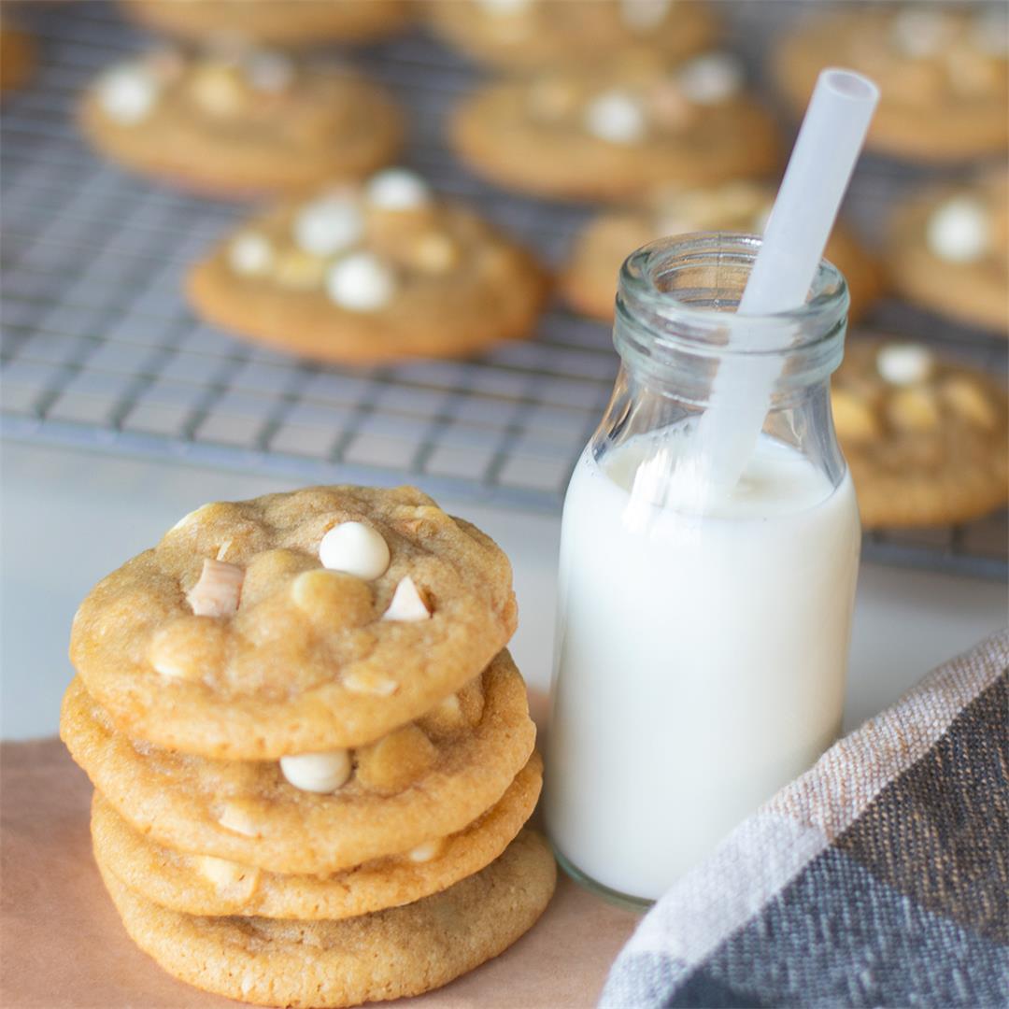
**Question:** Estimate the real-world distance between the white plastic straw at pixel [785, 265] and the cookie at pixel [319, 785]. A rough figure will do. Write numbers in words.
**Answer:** Thirteen centimetres

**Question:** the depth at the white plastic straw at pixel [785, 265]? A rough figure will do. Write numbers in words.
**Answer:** Forty-three centimetres

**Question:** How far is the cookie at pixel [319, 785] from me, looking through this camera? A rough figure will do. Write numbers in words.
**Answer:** Forty-three centimetres

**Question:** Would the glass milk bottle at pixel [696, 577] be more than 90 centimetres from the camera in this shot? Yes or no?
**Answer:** No

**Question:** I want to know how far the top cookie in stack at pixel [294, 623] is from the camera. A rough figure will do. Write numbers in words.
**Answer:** Forty-three centimetres

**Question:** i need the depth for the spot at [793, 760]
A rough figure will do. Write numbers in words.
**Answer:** Forty-eight centimetres

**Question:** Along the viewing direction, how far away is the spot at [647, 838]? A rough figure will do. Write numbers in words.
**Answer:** Forty-eight centimetres

